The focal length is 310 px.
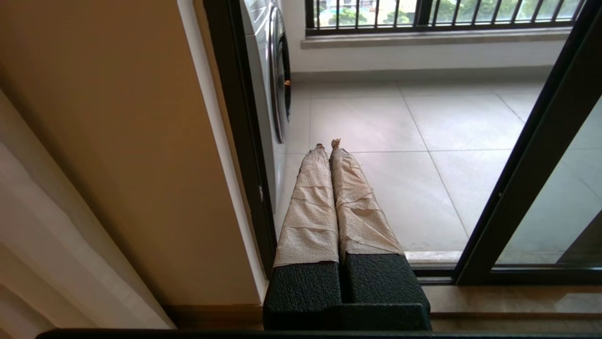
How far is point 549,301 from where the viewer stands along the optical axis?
0.91 m

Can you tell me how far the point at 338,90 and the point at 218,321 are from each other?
1562mm

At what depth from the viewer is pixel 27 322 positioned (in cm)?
51.9

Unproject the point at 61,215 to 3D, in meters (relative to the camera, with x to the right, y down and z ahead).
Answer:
(-0.414, 0.074, 0.516)

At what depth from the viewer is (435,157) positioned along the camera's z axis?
1504 millimetres

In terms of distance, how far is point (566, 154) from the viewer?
656mm

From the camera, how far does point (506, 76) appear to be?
2.02 meters

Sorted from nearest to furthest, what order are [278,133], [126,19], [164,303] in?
[126,19] → [164,303] → [278,133]

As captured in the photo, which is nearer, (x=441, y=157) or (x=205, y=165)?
(x=205, y=165)

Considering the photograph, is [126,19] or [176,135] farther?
[176,135]

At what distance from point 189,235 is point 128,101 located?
327 millimetres

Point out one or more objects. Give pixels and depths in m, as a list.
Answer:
- door stile [531, 174]: 0.672 m

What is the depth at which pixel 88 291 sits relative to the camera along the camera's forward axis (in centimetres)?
57.3

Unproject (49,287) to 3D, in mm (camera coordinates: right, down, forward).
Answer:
(-440, 199, 522)

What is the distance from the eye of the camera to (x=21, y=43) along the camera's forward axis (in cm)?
41.8

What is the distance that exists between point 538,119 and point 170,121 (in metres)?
0.69

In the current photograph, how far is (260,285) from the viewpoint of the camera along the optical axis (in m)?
0.87

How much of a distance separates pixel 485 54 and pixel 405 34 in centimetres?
54.2
